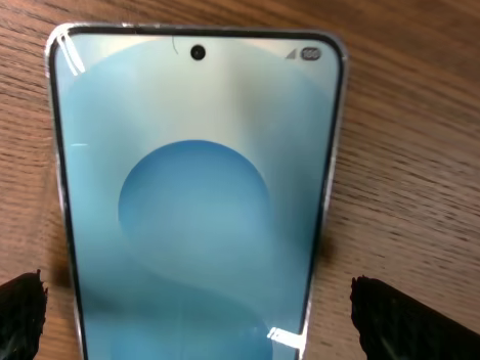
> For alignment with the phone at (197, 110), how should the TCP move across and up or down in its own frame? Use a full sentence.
Lining up the fingers on the phone means moving them 1 millimeter left and 50 millimeters up.
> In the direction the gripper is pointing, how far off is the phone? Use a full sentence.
Looking down the gripper's axis, the fingertips are behind the phone by 13 millimeters.
